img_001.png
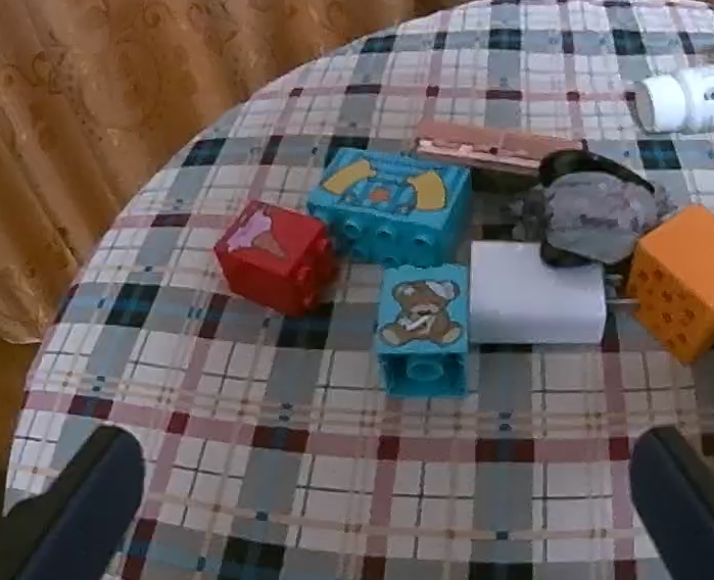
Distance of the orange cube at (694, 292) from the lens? ~0.193 m
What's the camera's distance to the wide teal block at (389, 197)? ~0.259 m
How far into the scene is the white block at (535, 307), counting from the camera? ~0.222 m
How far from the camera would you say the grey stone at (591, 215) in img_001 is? ~0.218 m
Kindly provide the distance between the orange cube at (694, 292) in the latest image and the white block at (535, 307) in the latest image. ~0.059 m
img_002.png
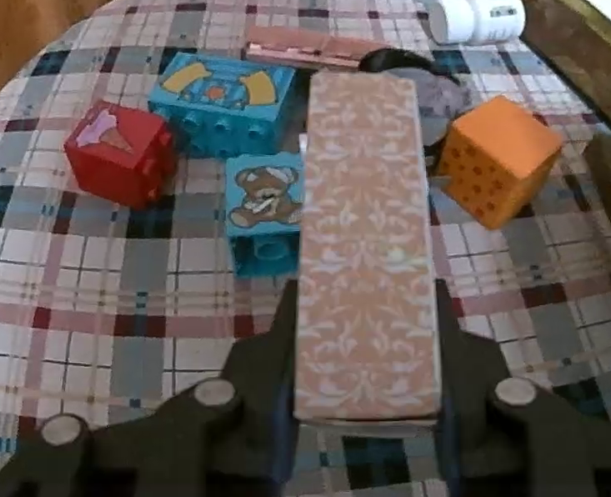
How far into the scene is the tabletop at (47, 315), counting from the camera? ~0.187 m
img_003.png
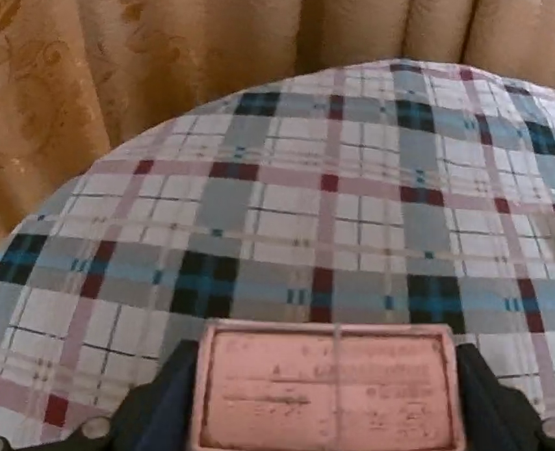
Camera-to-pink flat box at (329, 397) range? ~0.095 m
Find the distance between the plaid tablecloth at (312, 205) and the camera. ~0.158 m
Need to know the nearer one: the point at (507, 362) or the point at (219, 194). the point at (507, 362)
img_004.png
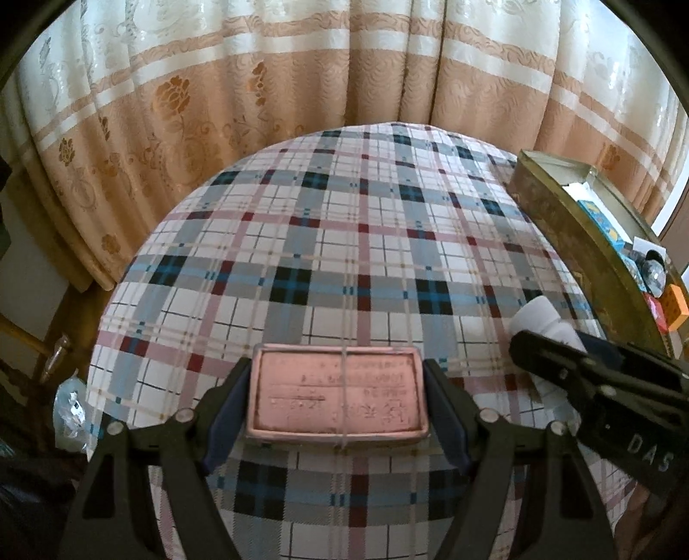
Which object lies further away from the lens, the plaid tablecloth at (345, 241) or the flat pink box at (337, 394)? the plaid tablecloth
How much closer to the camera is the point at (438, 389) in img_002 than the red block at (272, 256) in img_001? 0.165 m
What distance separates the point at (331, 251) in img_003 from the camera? ~0.145 m
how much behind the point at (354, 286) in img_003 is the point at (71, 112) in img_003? ~0.289 m
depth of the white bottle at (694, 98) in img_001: ~0.273 m
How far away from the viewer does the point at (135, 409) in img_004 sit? ~0.093 m
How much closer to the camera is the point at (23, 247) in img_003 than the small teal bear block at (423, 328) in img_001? 0.072 m
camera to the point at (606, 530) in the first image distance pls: ~0.185 m
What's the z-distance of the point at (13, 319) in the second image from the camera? ~0.183 m
